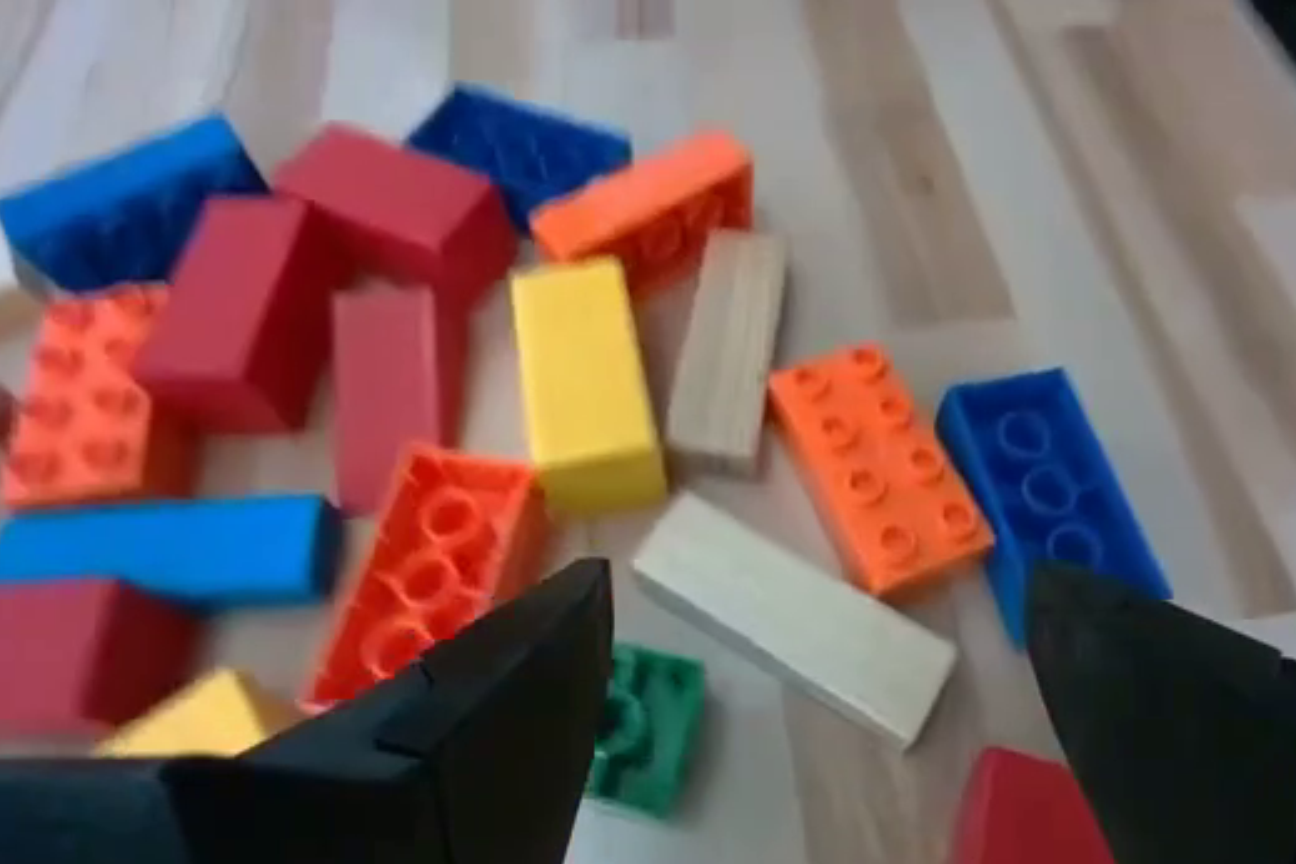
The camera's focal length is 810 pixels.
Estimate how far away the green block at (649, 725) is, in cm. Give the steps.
True size: about 3.1 cm
Opposite edges: (633, 810), (664, 653)
Size in pixels = sqrt((664 - 633)^2 + (810 - 653)^2) = 160 px
Depth = focal length * true size / size in pixels = 810 * 3.1 / 160 = 15.7 cm
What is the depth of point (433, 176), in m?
0.230
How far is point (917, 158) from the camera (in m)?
0.279
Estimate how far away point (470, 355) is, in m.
0.236
